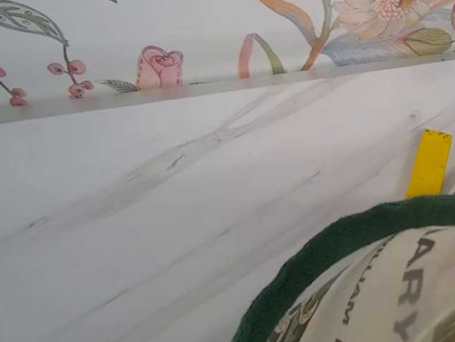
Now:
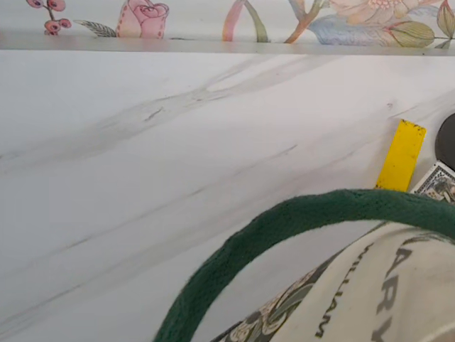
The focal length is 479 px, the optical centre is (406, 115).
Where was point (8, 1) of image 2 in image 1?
[32, 72]
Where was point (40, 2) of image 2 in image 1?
[61, 68]
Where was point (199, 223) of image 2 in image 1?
[228, 264]
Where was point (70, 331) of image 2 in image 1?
out of view
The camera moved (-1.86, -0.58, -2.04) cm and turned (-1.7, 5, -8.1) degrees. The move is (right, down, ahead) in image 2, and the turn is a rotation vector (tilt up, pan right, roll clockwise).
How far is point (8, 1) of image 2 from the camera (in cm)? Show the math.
In image 1: (32, 72)
Lens distortion: small, but non-square pixels can throw off triangulation
Depth ≈ 46.5 cm
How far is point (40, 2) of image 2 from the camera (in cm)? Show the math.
In image 1: (61, 68)
Lens distortion: small, but non-square pixels can throw off triangulation
Depth ≈ 47.3 cm
